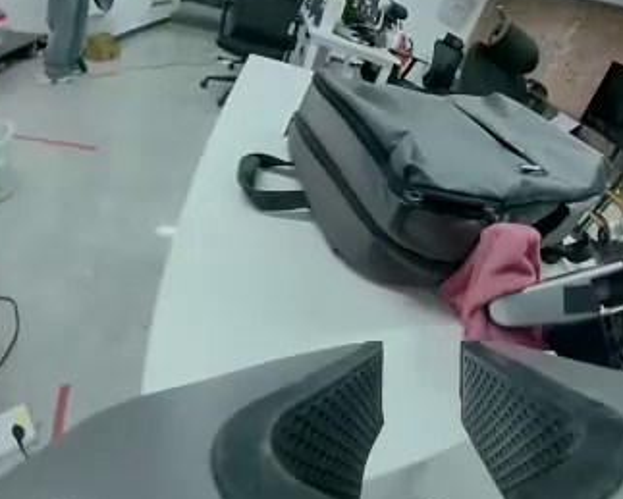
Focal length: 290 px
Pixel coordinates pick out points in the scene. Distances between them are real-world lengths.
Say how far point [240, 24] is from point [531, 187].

The 3D distance between point [240, 24] and point [531, 187] comes to 278 centimetres.

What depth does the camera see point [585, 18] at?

The range from the camera to point [585, 18] is 177 centimetres.

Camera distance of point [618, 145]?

As far as I can tell, point [618, 145] is 149 centimetres from the camera.

